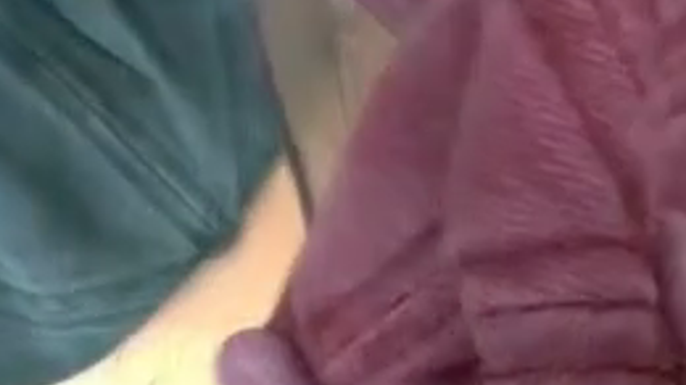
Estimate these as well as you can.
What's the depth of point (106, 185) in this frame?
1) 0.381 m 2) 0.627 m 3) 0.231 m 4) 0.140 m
3) 0.231 m
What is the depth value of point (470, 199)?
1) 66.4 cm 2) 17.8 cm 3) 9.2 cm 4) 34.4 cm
3) 9.2 cm
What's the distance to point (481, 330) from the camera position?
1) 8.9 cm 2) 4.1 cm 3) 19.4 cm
1) 8.9 cm
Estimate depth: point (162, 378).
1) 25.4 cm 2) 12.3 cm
1) 25.4 cm
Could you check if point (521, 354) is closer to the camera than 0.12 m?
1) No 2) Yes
2) Yes
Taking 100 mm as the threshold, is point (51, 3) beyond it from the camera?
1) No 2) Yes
2) Yes
